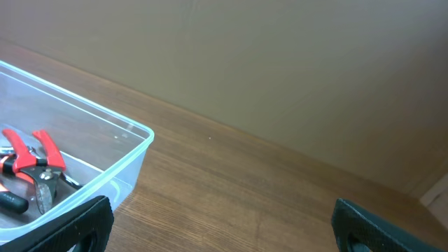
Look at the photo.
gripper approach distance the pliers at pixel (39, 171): 14.9 cm
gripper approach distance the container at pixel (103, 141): 21.4 cm
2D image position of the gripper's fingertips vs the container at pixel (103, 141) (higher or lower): lower
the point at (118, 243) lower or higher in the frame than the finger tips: lower
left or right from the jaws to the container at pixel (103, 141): left
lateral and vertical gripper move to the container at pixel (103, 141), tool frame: left: 17.3 cm, down: 8.5 cm
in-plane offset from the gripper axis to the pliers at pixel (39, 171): left: 21.9 cm, down: 9.1 cm
